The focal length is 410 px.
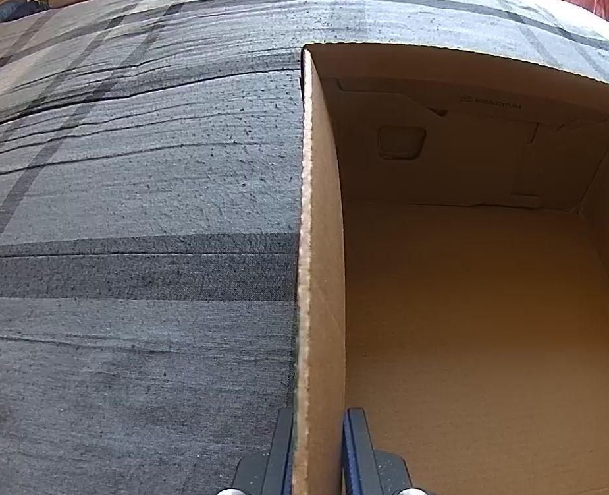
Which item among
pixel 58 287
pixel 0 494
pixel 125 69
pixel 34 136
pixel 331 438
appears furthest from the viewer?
pixel 125 69

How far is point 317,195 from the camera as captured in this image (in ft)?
0.421

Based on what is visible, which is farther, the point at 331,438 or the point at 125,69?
the point at 125,69

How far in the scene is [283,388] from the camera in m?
0.192

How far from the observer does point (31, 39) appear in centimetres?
67.6

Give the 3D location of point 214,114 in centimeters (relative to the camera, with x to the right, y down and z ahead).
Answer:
(-8.6, -13.1, 37.2)

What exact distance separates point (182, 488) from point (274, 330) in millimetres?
96

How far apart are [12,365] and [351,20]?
582mm

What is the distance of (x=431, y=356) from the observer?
0.656 ft

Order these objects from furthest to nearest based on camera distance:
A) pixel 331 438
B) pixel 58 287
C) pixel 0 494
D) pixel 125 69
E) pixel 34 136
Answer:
pixel 125 69, pixel 34 136, pixel 58 287, pixel 0 494, pixel 331 438

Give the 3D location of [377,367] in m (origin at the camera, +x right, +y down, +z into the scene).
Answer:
(0.037, 0.060, 0.197)

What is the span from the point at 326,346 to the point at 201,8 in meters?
0.703

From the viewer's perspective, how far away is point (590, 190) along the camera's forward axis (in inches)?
9.86

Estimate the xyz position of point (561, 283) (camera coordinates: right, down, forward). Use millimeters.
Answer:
(168, 17, 227)

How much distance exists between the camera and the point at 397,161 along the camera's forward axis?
253mm

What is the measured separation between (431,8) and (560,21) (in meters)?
0.326

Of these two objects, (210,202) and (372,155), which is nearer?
(372,155)

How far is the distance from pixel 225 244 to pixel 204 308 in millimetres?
49

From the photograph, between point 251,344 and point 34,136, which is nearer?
point 251,344

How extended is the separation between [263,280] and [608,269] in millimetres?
240

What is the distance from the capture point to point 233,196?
0.289 meters

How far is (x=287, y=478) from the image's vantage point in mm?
79

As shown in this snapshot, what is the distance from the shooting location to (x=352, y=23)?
1.717 feet
